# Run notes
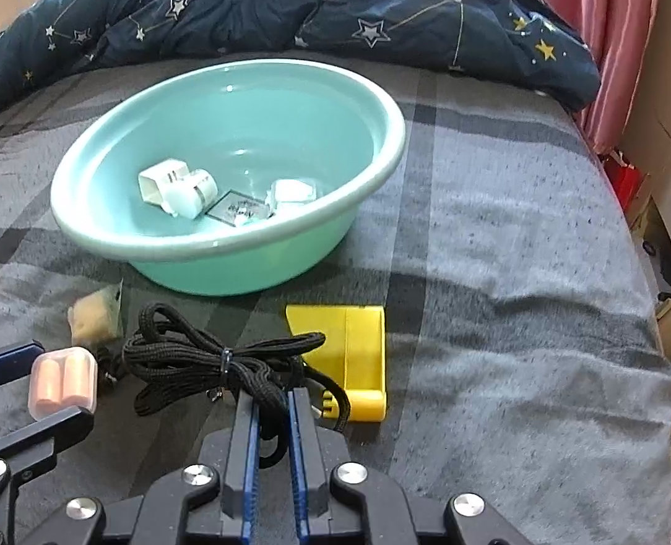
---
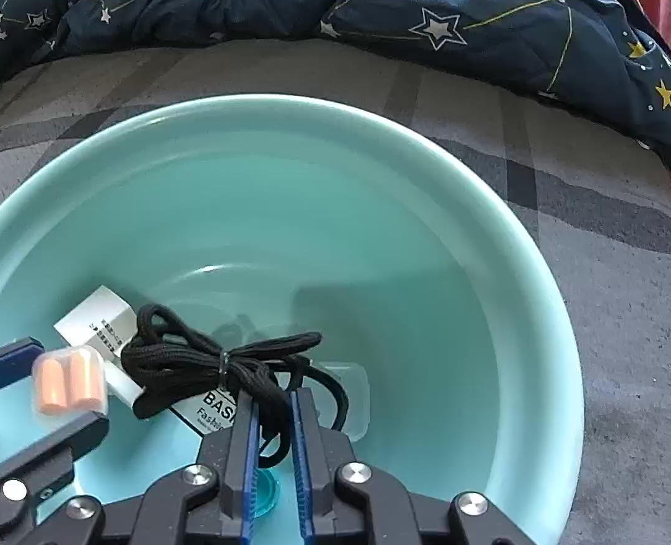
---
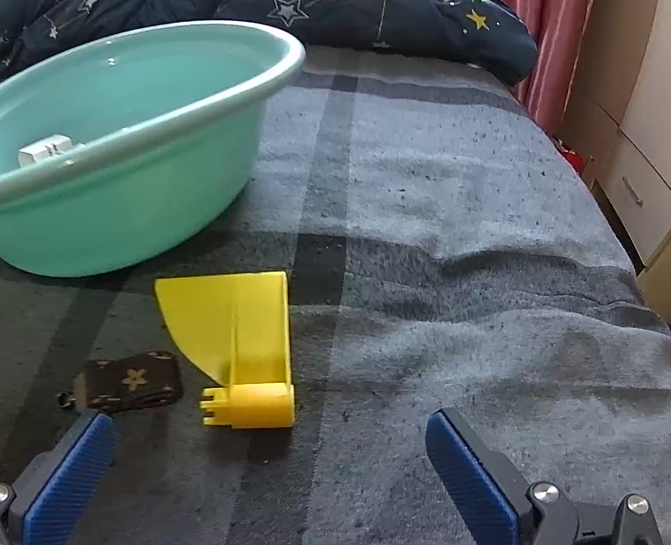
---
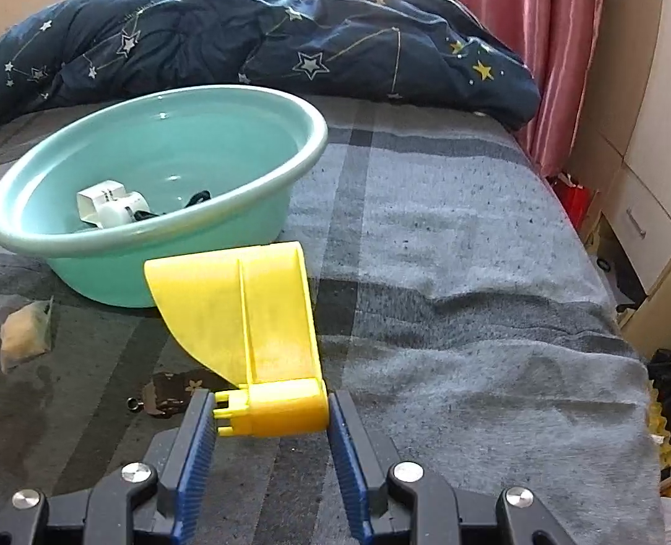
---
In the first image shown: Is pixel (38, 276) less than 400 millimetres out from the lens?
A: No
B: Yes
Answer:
B
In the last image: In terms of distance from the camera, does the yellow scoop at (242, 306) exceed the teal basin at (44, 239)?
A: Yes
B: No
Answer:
B
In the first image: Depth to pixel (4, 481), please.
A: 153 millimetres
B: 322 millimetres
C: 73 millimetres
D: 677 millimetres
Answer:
C
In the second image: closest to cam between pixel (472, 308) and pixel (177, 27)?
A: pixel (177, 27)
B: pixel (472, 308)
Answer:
B
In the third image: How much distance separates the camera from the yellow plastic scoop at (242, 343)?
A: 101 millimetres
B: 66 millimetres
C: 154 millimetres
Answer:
C
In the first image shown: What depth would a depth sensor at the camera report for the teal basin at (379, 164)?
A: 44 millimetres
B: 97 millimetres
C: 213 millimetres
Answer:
C
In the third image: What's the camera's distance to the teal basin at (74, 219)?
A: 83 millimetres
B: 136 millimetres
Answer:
B
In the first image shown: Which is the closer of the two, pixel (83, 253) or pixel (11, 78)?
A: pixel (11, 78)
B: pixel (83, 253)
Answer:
B
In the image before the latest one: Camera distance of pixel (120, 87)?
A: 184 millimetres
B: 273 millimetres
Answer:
B
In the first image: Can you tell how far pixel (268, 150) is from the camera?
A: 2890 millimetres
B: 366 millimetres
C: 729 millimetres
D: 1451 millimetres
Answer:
B
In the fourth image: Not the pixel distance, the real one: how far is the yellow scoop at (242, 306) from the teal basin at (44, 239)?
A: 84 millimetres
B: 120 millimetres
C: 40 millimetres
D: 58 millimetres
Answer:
B
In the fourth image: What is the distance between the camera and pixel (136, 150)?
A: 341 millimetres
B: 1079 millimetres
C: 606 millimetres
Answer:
A
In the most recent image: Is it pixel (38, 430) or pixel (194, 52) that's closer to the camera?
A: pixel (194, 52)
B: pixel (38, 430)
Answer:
B
